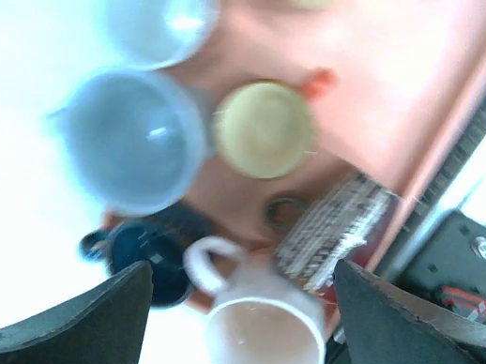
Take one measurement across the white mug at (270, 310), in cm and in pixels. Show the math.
Physical size ≈ 7.9 cm
Endpoints: (206, 328), (315, 298)
Size in pixels = √((315 − 206)² + (328 − 298)²) = 113 px
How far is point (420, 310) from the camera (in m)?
0.091
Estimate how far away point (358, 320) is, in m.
0.118
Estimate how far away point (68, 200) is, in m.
0.364
